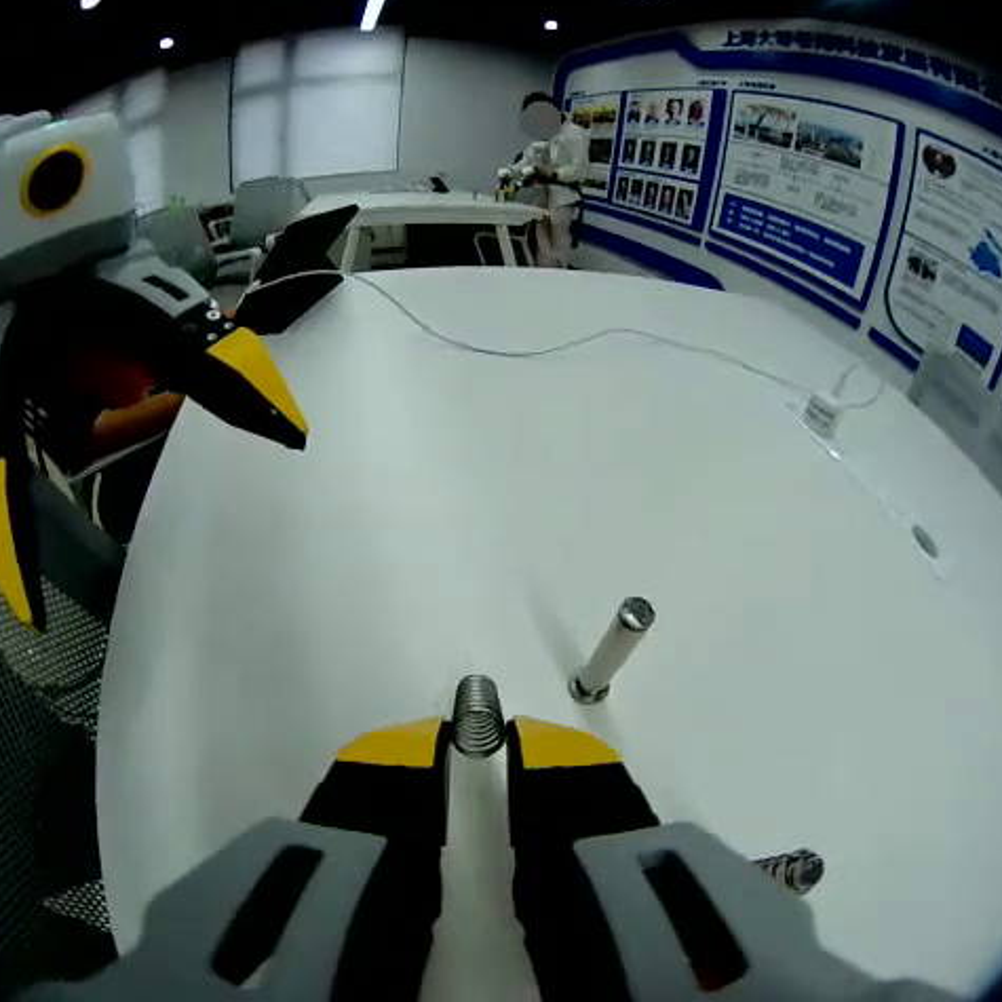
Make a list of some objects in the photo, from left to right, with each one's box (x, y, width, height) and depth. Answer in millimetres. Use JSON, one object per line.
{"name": "gray mesh chair", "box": [139, 205, 78, 80], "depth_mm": 1463}
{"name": "gray mesh chair", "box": [217, 177, 91, 108], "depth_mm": 1982}
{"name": "white table", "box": [297, 190, 249, 82], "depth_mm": 1587}
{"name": "silver metal cylinder", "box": [567, 597, 89, 108], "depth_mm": 125}
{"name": "white power adapter", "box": [804, 390, 40, 51], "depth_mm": 339}

